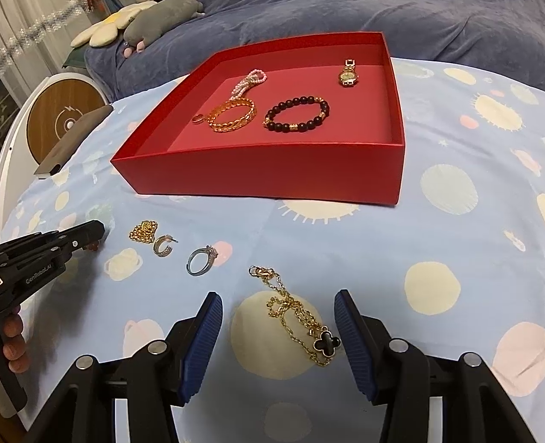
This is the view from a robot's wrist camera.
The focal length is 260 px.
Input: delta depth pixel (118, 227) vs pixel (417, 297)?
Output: Roughly 10.0 cm.
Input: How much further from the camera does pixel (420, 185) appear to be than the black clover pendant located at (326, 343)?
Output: Roughly 4.0 cm.
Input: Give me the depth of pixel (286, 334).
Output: Roughly 13.4 cm.
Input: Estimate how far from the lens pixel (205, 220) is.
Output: Roughly 19.8 cm.
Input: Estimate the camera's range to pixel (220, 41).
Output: Roughly 73.3 cm.
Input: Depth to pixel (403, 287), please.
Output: Roughly 13.1 cm.
